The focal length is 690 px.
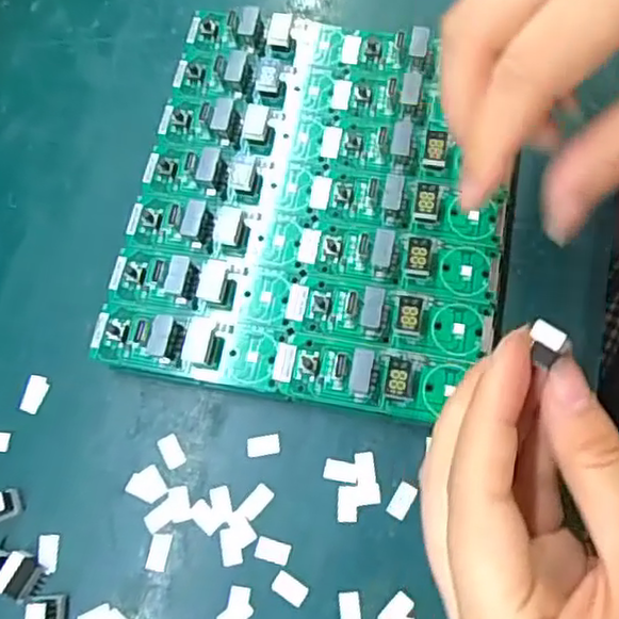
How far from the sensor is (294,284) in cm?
25.2

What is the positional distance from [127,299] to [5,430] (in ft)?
0.214

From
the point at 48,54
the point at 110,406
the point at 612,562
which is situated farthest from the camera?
the point at 48,54

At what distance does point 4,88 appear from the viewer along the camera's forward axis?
0.994 feet

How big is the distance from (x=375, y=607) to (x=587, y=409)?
0.107 metres

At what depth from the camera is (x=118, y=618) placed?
0.247 meters

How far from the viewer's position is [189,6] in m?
0.303

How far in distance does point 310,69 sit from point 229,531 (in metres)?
0.176

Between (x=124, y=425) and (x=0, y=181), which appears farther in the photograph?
(x=0, y=181)

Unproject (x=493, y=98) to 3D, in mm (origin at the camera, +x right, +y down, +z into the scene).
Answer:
(49, -56, 175)

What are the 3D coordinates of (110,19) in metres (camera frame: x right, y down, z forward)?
(-0.090, -0.131, 0.308)

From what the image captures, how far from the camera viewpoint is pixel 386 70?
0.270m

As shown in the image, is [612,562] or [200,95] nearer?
[612,562]

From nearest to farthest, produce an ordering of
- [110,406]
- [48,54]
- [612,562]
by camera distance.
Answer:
[612,562] → [110,406] → [48,54]

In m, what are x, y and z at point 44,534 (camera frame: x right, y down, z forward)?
(-0.090, 0.076, 0.256)

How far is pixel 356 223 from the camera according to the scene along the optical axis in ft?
0.838

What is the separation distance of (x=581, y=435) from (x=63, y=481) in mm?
181

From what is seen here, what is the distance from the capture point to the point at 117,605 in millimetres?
249

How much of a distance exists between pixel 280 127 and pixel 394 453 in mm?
131

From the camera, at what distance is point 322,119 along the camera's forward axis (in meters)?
0.267

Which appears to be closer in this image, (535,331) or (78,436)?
(535,331)

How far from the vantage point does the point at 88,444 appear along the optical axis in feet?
0.865

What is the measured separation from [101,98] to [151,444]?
0.485 ft
